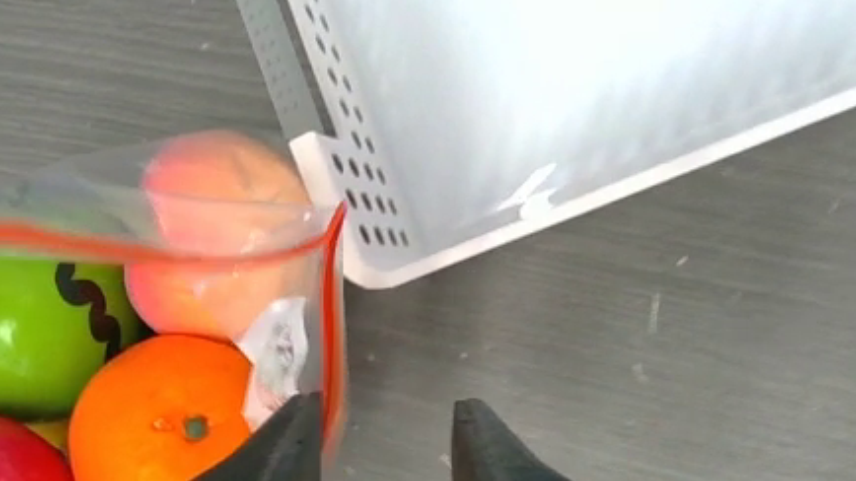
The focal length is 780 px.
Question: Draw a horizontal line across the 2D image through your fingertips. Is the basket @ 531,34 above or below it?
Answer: The basket @ 531,34 appears above the fingertips in the 2D image.

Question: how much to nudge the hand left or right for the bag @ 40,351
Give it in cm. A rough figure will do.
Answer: In the left-right direction, the bag is displaced from the claw by 12 cm left.

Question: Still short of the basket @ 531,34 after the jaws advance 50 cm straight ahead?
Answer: No.

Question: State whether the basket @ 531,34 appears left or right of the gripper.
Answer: To center on the basket @ 531,34, the arm must translate right.

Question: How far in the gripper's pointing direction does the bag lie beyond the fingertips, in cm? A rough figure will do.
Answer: To be level with the bag, the gripper must still advance 8 cm.

